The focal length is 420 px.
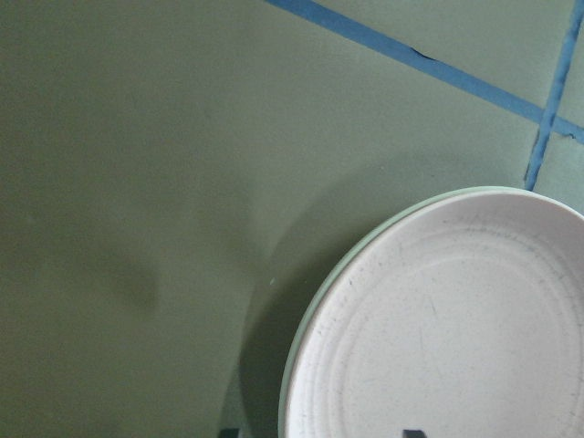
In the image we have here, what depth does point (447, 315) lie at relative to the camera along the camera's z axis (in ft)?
0.780

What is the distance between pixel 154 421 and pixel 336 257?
0.122 metres

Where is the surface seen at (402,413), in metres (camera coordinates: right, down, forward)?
(0.061, 0.106, 0.234)

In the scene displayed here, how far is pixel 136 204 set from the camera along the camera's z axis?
198 mm

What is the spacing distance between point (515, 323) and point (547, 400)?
0.059 m

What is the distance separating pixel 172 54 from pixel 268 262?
0.110 m

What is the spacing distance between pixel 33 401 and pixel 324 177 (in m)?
0.174

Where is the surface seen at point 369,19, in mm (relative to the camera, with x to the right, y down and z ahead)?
(41, -107, 224)

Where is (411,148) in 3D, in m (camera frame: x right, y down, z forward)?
(0.067, -0.041, 0.237)

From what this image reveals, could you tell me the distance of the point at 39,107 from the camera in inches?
7.22

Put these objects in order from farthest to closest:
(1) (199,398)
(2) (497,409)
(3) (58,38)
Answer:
1. (2) (497,409)
2. (1) (199,398)
3. (3) (58,38)

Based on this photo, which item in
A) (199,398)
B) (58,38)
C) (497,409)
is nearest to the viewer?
(58,38)

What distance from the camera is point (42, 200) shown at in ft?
0.613

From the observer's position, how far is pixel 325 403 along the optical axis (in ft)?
0.713

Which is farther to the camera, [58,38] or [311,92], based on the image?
[311,92]

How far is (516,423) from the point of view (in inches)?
10.18

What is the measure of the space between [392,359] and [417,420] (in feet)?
0.133

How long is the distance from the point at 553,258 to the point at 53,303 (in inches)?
10.51

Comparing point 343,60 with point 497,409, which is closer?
point 343,60

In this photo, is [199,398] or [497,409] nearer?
[199,398]

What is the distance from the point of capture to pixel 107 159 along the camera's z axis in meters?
0.193

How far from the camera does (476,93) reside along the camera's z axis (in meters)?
0.247

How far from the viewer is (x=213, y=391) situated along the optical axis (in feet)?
0.708
